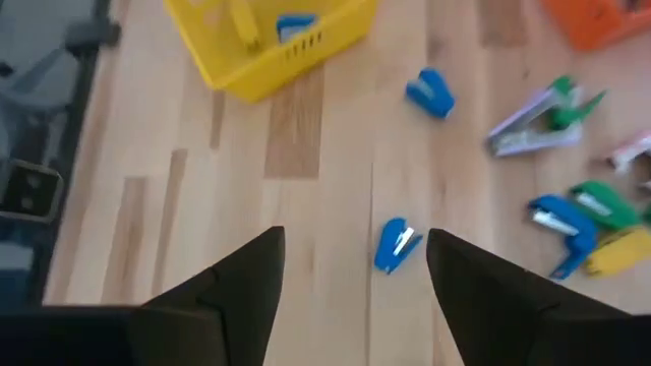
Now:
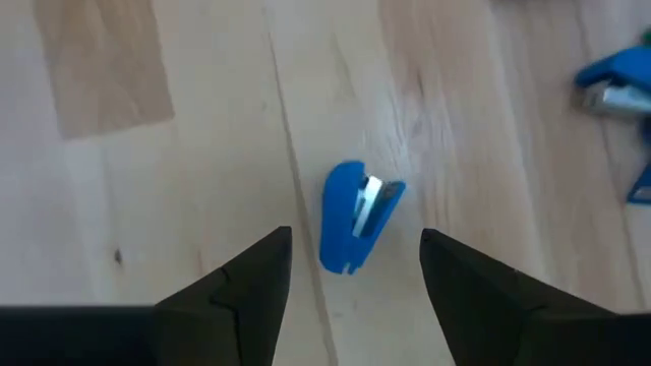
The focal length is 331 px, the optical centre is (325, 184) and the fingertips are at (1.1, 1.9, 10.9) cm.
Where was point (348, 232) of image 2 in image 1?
[390, 252]
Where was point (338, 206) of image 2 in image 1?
[387, 239]
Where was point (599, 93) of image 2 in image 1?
[535, 213]
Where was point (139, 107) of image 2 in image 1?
[303, 167]
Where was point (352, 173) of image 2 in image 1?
[398, 224]
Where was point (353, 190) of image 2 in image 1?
[397, 232]
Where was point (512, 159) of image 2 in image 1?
[486, 239]
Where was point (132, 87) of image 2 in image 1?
[302, 159]
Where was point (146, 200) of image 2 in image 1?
[295, 218]
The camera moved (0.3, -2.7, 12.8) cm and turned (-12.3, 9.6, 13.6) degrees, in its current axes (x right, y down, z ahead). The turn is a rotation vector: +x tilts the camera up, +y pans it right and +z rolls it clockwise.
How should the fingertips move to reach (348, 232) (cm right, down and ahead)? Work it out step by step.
Match in image 1: (390, 252)
Lens distortion: small
With the camera's turn undone = (390, 252) rotated by (12.3, -9.6, -13.6) degrees = (339, 170)
Disparity in y = 170 - 232 = -62 px
Pixels from centre = 170 - 184 = -14 px
Depth = (focal length · move down - pixels from centre · move ahead) / disparity = (331 · (-2.7) - (-14) · 12.8) / (-62) = (-893.7 - (-179.2)) / (-62) = -714.5 / (-62) = 11.5 cm
Right of the camera = (x - centre x) · depth / focal length = (348 - 325) · 11.5 / 331 = 0.8 cm
Down from the camera = (y - centre y) · depth / focal length = (232 - 184) · 11.5 / 331 = 1.7 cm
From the fingertips = (right, down, depth) - fingertips = (0.8, 1.7, 11.5) - (1.1, 1.9, 10.9) = (-0.3, -0.2, 0.6) cm
Between the fingers? maybe
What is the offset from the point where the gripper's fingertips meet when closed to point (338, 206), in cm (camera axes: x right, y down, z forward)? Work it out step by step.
Match in image 1: (387, 239)
Lens distortion: small
With the camera's turn undone = (387, 239) rotated by (12.3, -9.6, -13.6) degrees = (333, 158)
Disparity in y = 158 - 206 = -48 px
Pixels from centre = 158 - 184 = -26 px
Depth = (focal length · move down - pixels from centre · move ahead) / disparity = (331 · (-2.7) - (-26) · 12.8) / (-48) = (-893.7 - (-332.8)) / (-48) = -560.9 / (-48) = 11.7 cm
Right of the camera = (x - centre x) · depth / focal length = (338 - 325) · 11.7 / 331 = 0.5 cm
Down from the camera = (y - centre y) · depth / focal length = (206 - 184) · 11.7 / 331 = 0.8 cm
From the fingertips = (right, down, depth) - fingertips = (0.5, 0.8, 11.7) - (1.1, 1.9, 10.9) = (-0.6, -1.1, 0.8) cm
Between the fingers? maybe
